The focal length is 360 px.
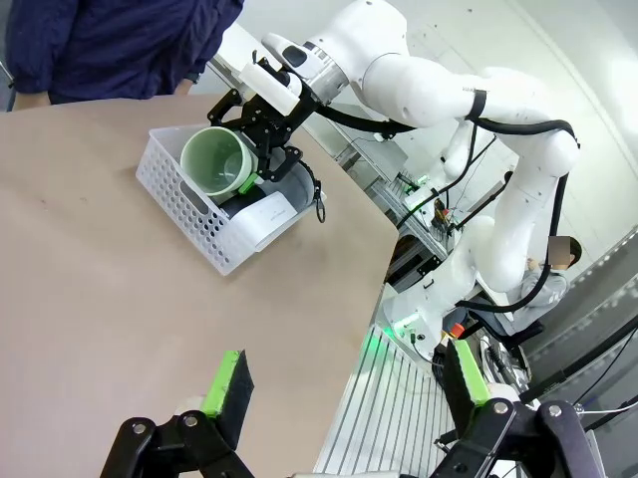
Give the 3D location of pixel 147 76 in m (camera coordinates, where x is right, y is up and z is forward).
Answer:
(-0.319, 0.313, 0.569)

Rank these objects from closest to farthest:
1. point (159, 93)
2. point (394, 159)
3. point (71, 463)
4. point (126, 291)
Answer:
point (71, 463) → point (126, 291) → point (159, 93) → point (394, 159)

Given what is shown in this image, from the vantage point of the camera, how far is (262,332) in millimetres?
455

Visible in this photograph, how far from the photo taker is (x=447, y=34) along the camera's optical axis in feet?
8.10

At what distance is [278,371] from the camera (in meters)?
0.43

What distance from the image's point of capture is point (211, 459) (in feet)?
0.25

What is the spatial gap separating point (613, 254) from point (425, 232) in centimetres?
233.9

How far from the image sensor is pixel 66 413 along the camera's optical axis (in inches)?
8.83

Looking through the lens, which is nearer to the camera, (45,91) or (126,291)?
(126,291)

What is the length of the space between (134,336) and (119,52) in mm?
470

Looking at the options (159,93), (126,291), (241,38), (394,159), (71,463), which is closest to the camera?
(71,463)

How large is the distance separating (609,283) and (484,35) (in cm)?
240.9

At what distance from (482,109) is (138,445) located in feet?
1.56

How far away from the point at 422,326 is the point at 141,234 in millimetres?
745

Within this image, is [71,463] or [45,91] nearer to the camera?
[71,463]

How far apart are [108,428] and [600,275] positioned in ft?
12.02

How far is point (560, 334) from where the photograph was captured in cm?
280.1

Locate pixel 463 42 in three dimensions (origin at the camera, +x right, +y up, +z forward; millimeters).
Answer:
(1166, 1636, 2446)

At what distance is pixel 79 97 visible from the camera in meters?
0.50

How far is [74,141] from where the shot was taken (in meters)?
0.41

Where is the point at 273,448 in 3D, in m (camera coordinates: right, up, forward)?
(-0.049, -0.222, 0.348)

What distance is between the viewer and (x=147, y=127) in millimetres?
544

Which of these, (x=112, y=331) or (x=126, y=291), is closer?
(x=112, y=331)
